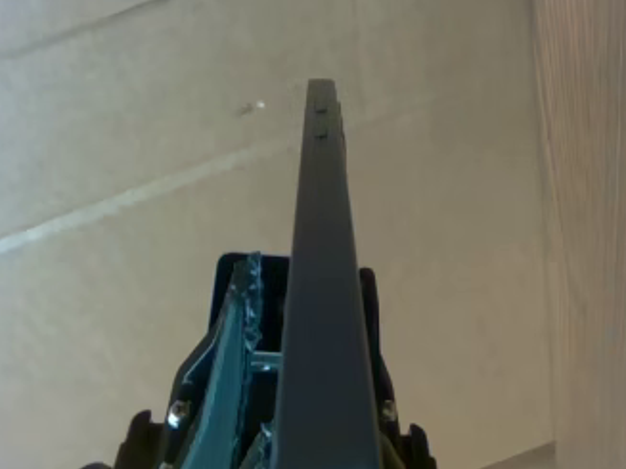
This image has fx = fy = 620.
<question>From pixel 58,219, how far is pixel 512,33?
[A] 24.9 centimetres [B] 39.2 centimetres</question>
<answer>[B] 39.2 centimetres</answer>
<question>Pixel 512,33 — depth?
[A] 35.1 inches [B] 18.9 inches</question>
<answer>[B] 18.9 inches</answer>
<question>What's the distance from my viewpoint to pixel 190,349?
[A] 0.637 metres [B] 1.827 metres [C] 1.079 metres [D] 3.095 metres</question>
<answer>[A] 0.637 metres</answer>
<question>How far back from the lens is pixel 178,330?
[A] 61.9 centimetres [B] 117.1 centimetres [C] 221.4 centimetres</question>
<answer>[A] 61.9 centimetres</answer>
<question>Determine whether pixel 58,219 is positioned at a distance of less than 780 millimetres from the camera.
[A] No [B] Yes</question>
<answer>[B] Yes</answer>
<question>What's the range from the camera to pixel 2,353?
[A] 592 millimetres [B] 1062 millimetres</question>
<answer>[A] 592 millimetres</answer>
